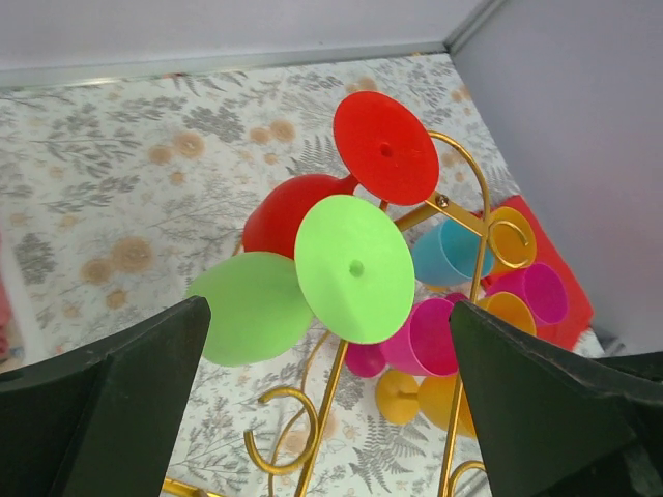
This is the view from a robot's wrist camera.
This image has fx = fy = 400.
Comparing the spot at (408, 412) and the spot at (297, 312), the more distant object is the spot at (408, 412).
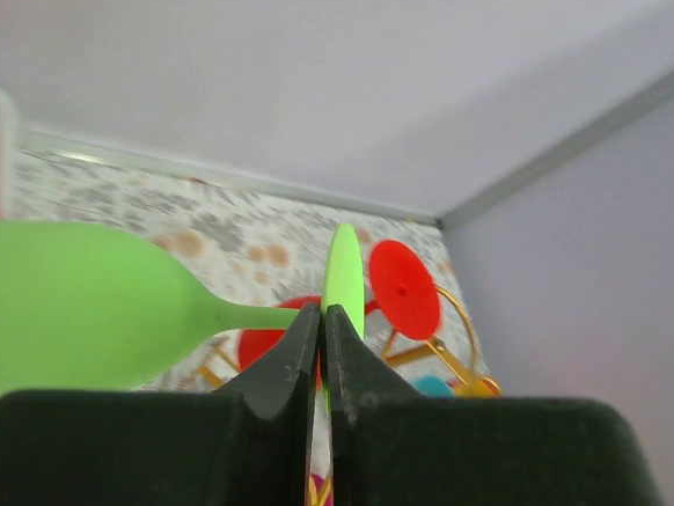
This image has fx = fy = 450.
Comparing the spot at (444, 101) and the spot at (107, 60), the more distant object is the spot at (444, 101).
